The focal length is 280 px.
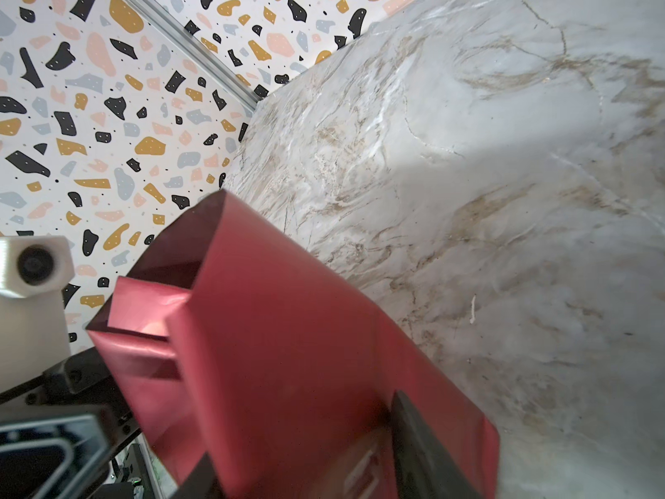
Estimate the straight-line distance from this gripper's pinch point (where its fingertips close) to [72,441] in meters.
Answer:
0.090

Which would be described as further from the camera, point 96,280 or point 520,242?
point 96,280

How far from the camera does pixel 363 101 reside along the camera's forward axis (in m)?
0.391

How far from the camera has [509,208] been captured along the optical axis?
20.7 cm

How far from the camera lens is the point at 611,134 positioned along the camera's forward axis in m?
0.182

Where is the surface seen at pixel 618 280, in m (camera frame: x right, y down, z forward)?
(0.154, 0.015, 0.155)

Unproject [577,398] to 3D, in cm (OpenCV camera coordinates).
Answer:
(12.6, 7.2, 14.9)

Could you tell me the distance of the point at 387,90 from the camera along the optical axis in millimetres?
364

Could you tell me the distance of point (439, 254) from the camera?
0.753 feet

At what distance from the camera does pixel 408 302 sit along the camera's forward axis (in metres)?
0.232

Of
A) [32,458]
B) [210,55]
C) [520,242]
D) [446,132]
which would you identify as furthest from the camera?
[210,55]

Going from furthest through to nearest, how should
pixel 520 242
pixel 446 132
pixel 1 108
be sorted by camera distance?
pixel 1 108
pixel 446 132
pixel 520 242

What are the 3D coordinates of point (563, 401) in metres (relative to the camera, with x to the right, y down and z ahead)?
(0.122, 0.075, 0.151)

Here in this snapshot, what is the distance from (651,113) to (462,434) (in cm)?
20.9

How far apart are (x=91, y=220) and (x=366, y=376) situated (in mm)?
715

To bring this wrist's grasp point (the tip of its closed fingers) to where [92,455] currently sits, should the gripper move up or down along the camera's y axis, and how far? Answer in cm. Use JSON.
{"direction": "down", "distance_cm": 1.9}

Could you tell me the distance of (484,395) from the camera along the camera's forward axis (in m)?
0.175

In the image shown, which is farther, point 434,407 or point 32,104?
point 32,104

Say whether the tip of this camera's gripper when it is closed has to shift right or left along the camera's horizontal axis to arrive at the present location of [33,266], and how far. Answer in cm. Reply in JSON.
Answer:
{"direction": "left", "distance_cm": 16.4}

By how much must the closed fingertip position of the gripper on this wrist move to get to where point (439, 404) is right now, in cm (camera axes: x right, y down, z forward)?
(4.9, 1.2, 2.6)

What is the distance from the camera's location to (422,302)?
0.224 metres

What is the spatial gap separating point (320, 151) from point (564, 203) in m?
0.309

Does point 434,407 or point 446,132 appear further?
point 446,132

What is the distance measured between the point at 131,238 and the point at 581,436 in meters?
0.758

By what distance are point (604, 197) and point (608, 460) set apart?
13.2 cm

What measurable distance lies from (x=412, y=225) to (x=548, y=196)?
98 millimetres

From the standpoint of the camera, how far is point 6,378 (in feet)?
0.471
